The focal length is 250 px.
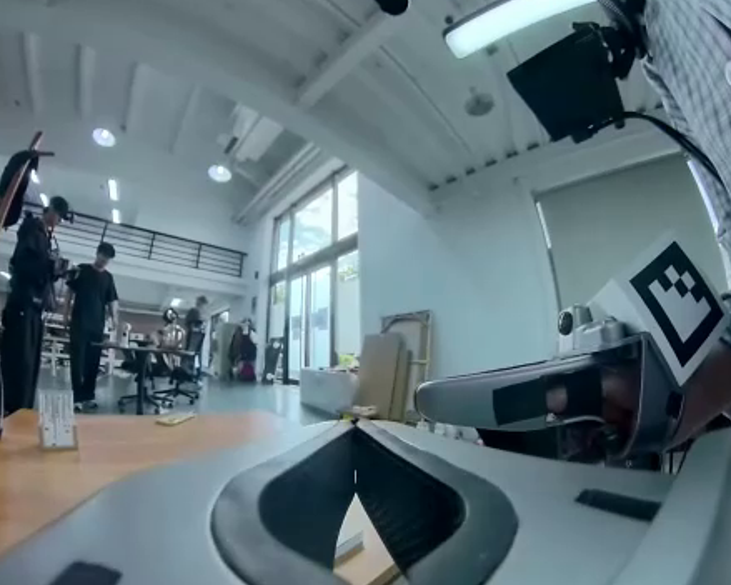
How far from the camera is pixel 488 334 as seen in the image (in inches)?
94.57

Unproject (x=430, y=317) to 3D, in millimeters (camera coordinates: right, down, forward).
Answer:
(739, 283, 2819)

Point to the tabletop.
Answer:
[7, 495]

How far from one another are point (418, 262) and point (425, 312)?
2.057 ft

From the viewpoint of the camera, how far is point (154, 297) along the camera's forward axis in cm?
462.0

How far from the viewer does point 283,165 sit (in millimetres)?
4502

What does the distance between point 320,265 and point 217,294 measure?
3031 mm

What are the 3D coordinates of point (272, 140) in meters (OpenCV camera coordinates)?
(-1.771, -2.958, 4.245)

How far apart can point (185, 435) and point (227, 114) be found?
16.543 ft

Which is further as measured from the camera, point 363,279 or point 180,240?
point 180,240

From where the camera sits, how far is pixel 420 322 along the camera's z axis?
2.86 metres

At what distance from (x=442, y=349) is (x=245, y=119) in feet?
15.94

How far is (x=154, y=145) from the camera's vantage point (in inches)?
148.80

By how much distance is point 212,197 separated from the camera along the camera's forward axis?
5419 mm

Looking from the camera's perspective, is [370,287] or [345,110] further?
[370,287]

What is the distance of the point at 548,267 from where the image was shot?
7.050ft

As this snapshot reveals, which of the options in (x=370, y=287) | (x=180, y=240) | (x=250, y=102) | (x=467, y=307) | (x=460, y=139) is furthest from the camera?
(x=180, y=240)

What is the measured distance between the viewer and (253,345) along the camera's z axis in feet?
16.78
